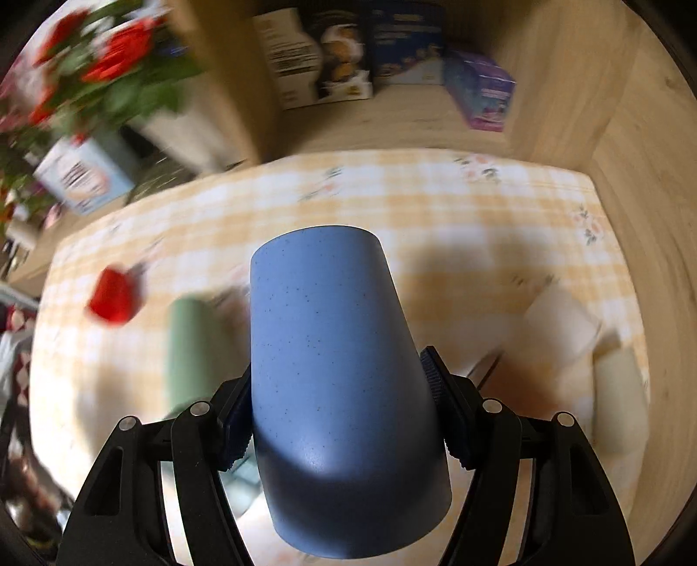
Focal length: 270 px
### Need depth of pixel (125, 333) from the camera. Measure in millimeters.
~285 mm.

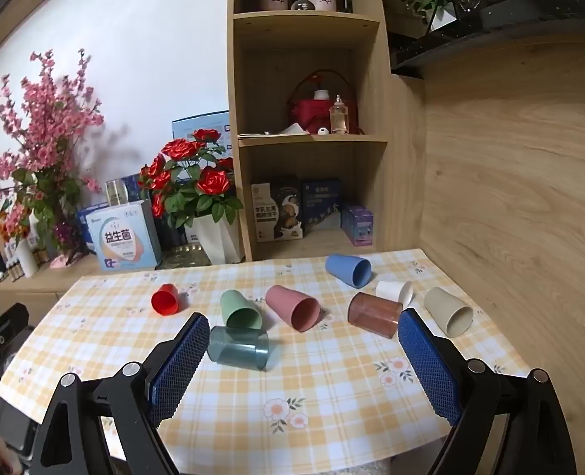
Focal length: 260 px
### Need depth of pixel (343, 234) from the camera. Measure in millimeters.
~988 mm.

